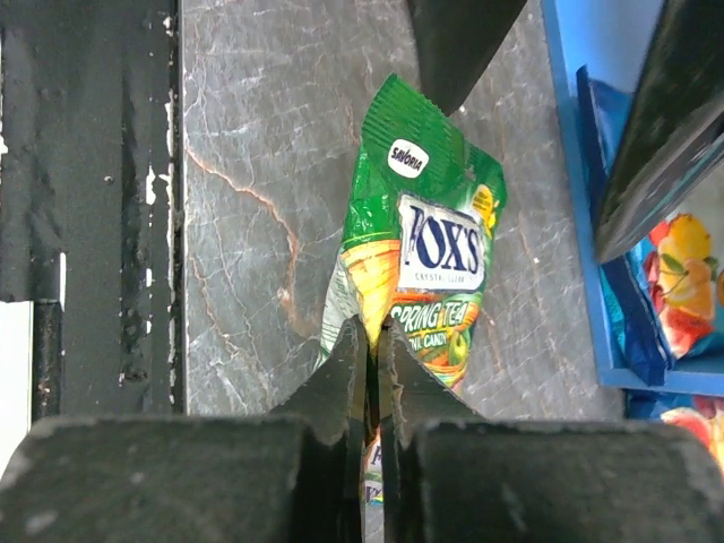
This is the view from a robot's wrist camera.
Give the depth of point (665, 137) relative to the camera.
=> 3.6 inches
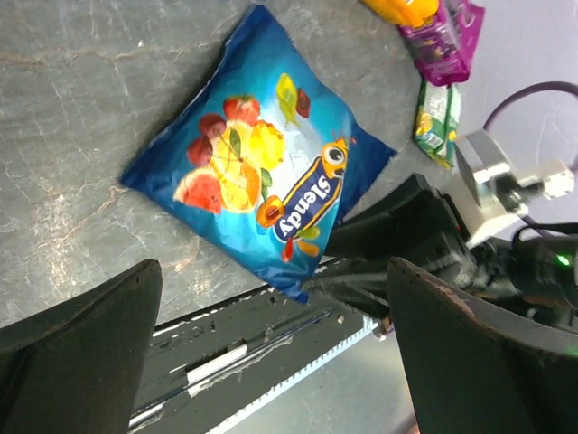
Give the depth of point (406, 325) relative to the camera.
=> 5.0 inches
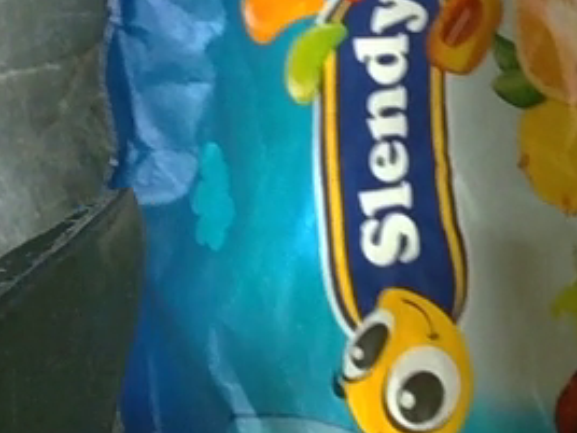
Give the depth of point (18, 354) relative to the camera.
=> 4.0 inches
